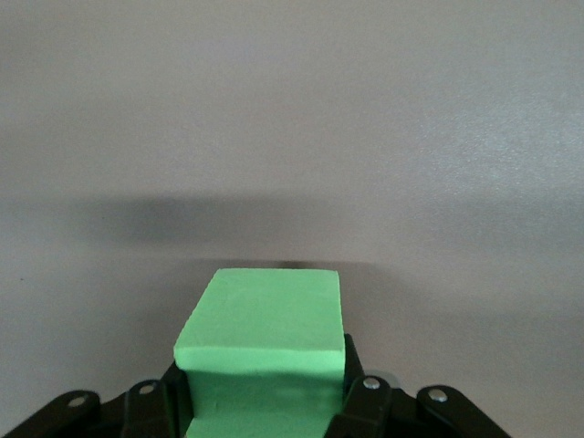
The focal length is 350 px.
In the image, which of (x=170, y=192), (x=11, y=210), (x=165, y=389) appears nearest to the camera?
(x=165, y=389)

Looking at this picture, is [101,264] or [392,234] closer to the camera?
[392,234]

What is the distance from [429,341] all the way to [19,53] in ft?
1.040

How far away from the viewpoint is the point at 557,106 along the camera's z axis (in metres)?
0.185

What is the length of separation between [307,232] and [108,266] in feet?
0.449

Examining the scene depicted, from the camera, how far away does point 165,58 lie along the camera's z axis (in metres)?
0.214

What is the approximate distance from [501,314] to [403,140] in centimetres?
11.3

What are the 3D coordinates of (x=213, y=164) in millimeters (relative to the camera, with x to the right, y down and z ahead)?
(-49, -34, 216)

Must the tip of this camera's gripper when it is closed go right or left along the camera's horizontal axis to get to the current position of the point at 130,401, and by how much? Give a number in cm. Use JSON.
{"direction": "left", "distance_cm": 3.9}

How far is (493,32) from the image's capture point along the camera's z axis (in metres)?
0.186

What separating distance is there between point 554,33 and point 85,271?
0.311 meters

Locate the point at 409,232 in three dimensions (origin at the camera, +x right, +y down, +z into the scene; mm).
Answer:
(66, 7, 203)

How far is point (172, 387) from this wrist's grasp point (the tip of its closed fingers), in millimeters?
55

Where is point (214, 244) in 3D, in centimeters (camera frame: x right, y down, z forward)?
(-5.0, 1.5, 22.1)

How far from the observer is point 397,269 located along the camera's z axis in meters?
0.206

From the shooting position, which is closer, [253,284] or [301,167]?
[253,284]

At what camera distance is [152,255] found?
0.751 ft

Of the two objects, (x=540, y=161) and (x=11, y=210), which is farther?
(x=11, y=210)

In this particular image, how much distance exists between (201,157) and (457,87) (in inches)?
6.00

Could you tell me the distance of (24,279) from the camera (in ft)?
0.810

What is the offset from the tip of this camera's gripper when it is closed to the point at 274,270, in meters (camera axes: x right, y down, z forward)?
(0.001, -0.035, 0.010)

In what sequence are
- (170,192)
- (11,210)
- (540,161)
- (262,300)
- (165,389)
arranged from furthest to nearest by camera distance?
(11,210), (170,192), (540,161), (262,300), (165,389)

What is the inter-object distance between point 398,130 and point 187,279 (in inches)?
6.21

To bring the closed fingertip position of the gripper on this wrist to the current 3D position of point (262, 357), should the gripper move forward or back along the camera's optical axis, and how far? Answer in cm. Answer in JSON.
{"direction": "back", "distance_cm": 4.6}

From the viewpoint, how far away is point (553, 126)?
0.610ft

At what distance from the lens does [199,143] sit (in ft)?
0.711

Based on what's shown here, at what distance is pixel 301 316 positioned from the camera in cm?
13.5
